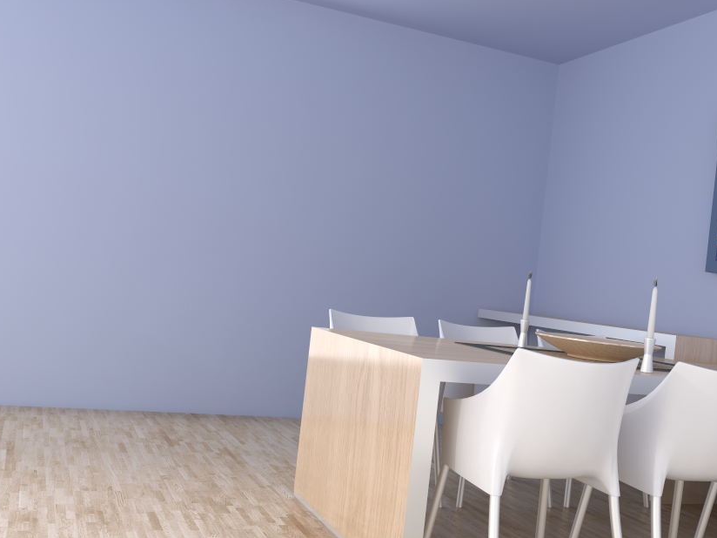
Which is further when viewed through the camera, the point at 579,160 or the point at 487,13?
the point at 579,160

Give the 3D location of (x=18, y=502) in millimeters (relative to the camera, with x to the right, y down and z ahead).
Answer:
(-1227, 844, 2729)

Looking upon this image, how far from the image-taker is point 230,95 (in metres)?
4.83

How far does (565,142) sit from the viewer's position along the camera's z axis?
18.5ft

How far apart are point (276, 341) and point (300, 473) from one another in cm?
185

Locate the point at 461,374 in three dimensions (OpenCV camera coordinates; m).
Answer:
(0.32, 0.33, 2.41)

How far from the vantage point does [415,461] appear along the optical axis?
2.35 m

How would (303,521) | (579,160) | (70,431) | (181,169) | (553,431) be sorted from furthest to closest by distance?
(579,160)
(181,169)
(70,431)
(303,521)
(553,431)

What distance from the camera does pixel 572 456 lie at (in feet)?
7.50

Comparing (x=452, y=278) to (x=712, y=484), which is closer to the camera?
(x=712, y=484)

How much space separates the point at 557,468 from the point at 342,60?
11.5 ft

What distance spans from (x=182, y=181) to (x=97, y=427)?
5.15ft

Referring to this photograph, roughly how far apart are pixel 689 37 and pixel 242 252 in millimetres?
2982

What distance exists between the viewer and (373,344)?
269 cm

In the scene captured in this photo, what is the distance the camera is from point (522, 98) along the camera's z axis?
5.68 m

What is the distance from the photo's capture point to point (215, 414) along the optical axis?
483 cm

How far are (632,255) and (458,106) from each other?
1570 mm

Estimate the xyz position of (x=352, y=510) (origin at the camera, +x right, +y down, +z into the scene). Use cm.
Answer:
(-2, 84, 269)

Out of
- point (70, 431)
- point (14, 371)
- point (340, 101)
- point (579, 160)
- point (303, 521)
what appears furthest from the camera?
point (579, 160)

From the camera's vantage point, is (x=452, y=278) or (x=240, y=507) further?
(x=452, y=278)

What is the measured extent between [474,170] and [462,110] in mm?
430

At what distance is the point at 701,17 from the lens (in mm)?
4600

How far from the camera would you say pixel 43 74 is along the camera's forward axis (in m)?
4.40
